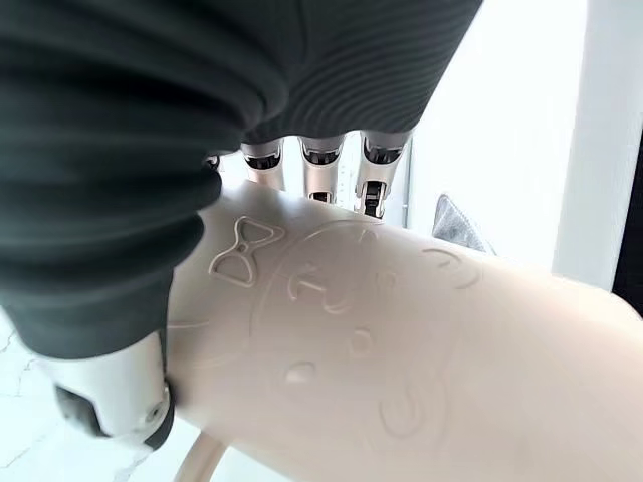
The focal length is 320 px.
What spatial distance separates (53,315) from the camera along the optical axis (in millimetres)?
58

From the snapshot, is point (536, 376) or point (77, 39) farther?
point (536, 376)

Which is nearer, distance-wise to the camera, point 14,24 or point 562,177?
point 14,24

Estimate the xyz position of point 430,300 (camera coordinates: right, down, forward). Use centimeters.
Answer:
(3.9, 1.4, 10.0)

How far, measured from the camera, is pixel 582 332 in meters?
0.096

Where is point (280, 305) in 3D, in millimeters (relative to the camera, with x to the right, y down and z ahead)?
(-8, 16, 101)

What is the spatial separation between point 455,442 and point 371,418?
2.3 centimetres

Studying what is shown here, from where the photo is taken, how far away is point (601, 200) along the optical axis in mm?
212

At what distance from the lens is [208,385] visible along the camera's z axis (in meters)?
0.097

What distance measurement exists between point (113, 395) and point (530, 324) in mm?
117

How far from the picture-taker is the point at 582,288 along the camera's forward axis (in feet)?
0.362

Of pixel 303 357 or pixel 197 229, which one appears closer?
pixel 197 229

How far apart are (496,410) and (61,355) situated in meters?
0.107

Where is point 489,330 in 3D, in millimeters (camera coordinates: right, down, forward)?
(55, 23, 96)

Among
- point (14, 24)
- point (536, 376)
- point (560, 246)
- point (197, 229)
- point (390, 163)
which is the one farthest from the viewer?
point (560, 246)

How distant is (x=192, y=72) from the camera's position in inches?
1.87

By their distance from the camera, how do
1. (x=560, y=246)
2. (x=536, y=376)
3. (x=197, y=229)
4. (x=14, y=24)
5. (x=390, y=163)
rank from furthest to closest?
(x=560, y=246) > (x=390, y=163) > (x=536, y=376) > (x=197, y=229) > (x=14, y=24)

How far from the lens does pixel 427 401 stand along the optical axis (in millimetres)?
89

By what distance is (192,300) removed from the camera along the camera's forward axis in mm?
103

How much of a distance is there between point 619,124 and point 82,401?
0.303 m

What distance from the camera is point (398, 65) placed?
0.070 metres

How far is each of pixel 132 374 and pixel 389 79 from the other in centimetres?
9.3

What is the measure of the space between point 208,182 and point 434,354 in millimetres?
78
